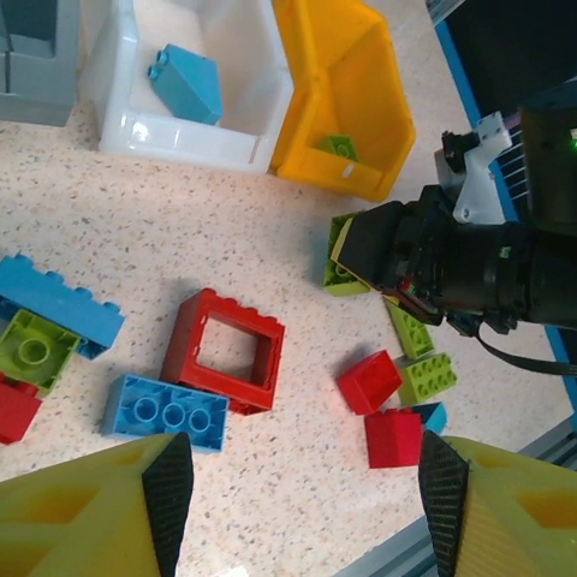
Using clock directions with 12 straight ahead, is the blue brick at [16, 287] nearer 3 o'clock or 9 o'clock for someone in front of the camera facing it?
3 o'clock.

Is the pixel column number of the blue brick at [16, 287] lower than that of the image's centre column?
Yes.

